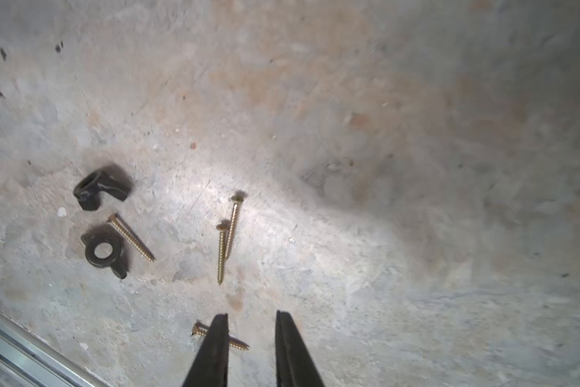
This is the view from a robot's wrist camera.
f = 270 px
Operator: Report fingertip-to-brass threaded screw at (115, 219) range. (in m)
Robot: 0.124 m
